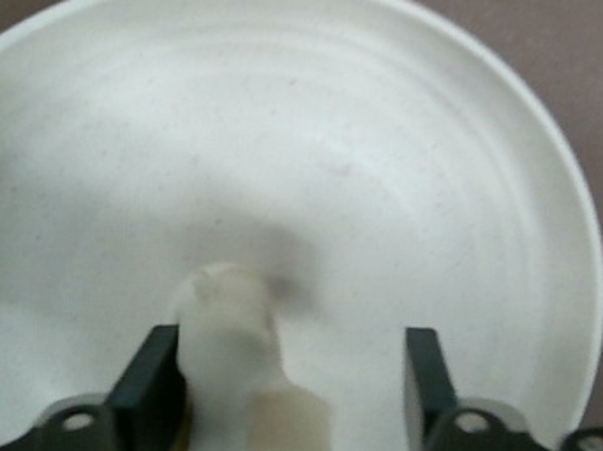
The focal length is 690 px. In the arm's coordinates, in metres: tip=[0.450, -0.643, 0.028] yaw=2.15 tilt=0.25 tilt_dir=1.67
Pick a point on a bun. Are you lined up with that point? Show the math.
Bun: pixel (226, 369)
Spot straight below the gripper: (292, 389)
Gap right in the picture ≈ -0.016 m
Gap up in the picture ≈ 0.019 m
Picture right, in the arm's axes = (cos(yaw), sin(yaw)) = (cos(2.15), sin(2.15)) = (-0.547, 0.837)
Picture up, in the arm's axes = (-sin(yaw), cos(yaw)) = (-0.837, -0.547)
Move = gap right × picture right + gap up × picture up = -0.016 × (-0.547, 0.837) + 0.019 × (-0.837, -0.547) = (-0.007, -0.024) m
Target = tip + move = (0.450, -0.643) + (-0.007, -0.024) = (0.443, -0.667) m
Length of the move = √((-0.007)² + (-0.024)²) = 0.025 m
Lined up (within 0.02 m)? 0.025 ≥ 0.02, so no
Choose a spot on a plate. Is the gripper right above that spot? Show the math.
Plate: pixel (295, 108)
Spot straight below the gripper: (292, 389)
Gap right in the picture ≈ 0.007 m
Gap up in the picture ≈ 0.065 m
Picture right, in the arm's axes = (cos(yaw), sin(yaw)) = (cos(2.15), sin(2.15)) = (-0.547, 0.837)
Picture up, in the arm's axes = (-sin(yaw), cos(yaw)) = (-0.837, -0.547)
Move = gap right × picture right + gap up × picture up = 0.007 × (-0.547, 0.837) + 0.065 × (-0.837, -0.547) = (-0.058, -0.030) m
Target = tip + move = (0.450, -0.643) + (-0.058, -0.030) = (0.392, -0.673) m
Length of the move = √((-0.058)² + (-0.030)²) = 0.065 m
Lined up (within 0.02 m)? 0.065 ≥ 0.02, so no
